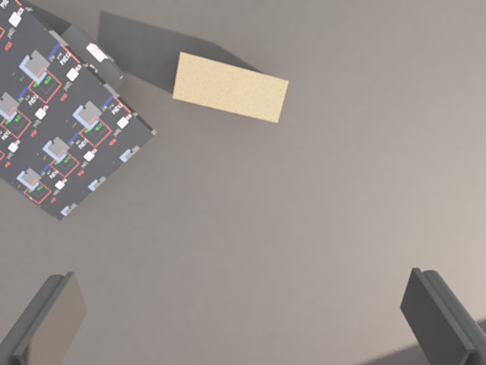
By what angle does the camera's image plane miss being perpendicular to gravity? Approximately 20 deg.
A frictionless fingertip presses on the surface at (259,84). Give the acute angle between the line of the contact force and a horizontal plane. Approximately 90 deg.
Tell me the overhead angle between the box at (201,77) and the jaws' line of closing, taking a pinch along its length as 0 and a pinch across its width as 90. Approximately 14 deg.
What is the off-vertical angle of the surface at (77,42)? Approximately 90 deg.
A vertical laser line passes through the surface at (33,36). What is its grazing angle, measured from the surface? Approximately 70 deg.
